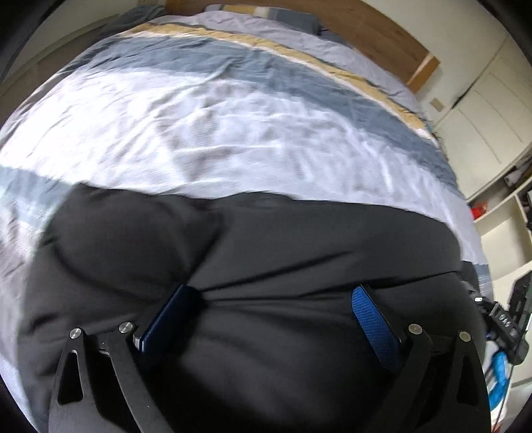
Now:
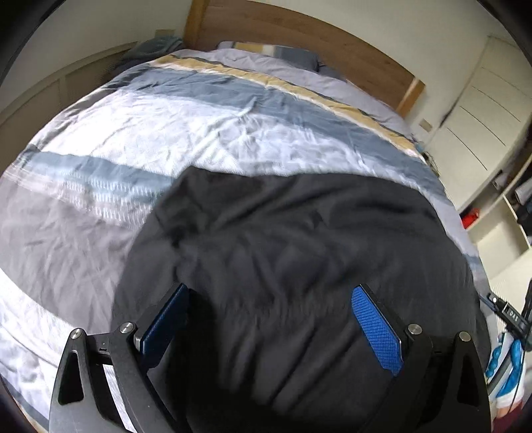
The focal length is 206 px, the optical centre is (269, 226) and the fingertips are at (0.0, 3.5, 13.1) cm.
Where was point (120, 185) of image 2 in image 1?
[36, 207]
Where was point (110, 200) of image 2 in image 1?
[28, 230]
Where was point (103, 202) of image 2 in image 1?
[24, 233]
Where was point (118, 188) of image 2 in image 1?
[34, 213]
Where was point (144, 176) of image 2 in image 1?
[57, 190]
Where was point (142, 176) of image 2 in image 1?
[56, 191]
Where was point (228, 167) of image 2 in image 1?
[158, 167]
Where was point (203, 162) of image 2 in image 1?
[128, 160]
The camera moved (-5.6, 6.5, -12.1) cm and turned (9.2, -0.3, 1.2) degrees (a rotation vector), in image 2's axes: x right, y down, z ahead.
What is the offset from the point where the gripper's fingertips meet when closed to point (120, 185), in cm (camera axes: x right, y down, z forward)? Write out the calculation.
In image 1: (36, 207)
Lens distortion: too large to triangulate
Estimated depth ≈ 24.4 cm
Right of the camera ≈ -22.4 cm
Down from the camera ≈ -6.1 cm
From the fingertips = (right, down, depth) − fingertips = (-22.4, -6.1, 24.4) − (0.0, 3.5, 13.1) = (-22.4, -9.6, 11.3) cm
Between the fingers? no
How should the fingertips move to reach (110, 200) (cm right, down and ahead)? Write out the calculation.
In image 1: (28, 230)
Lens distortion: too large to triangulate
Estimated depth ≈ 22.5 cm
Right of the camera ≈ -22.7 cm
Down from the camera ≈ -3.8 cm
From the fingertips = (right, down, depth) − fingertips = (-22.7, -3.8, 22.5) − (0.0, 3.5, 13.1) = (-22.7, -7.3, 9.4) cm
Between the fingers? no
